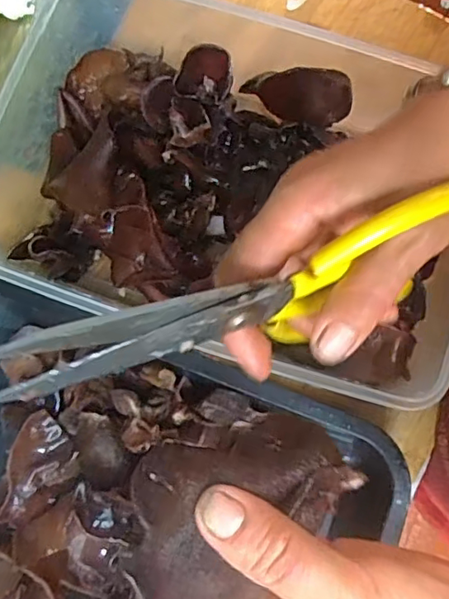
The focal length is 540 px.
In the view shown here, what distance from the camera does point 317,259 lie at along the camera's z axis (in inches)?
8.05

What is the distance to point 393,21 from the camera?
1.440ft

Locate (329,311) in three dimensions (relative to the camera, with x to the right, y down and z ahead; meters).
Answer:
(0.042, 0.005, 0.212)

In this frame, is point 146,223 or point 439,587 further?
point 146,223

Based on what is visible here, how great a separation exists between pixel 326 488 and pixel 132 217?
236mm

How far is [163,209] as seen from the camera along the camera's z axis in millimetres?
412

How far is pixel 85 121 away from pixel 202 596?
1.097ft

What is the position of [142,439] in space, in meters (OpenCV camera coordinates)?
(-0.054, 0.092, 0.375)

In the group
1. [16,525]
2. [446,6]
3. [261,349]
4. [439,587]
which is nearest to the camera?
[439,587]

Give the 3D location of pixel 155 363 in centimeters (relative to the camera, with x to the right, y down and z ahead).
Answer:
(-4.6, 4.2, 37.4)

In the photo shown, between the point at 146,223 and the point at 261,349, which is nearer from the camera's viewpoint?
the point at 261,349

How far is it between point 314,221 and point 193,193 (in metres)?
0.215

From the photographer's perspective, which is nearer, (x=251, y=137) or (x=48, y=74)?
(x=251, y=137)

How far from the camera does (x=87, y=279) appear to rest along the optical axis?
0.425 meters

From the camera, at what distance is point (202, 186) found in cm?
41.3

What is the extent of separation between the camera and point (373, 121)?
1.467 feet

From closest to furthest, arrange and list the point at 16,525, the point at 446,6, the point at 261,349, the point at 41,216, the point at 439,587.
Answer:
the point at 439,587
the point at 261,349
the point at 16,525
the point at 41,216
the point at 446,6

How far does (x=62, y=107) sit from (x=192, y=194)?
116 millimetres

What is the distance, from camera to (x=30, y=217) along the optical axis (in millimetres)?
440

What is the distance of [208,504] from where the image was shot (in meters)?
0.195

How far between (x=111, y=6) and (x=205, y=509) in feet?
1.164

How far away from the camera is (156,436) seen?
0.376 m

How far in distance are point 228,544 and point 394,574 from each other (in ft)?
0.190
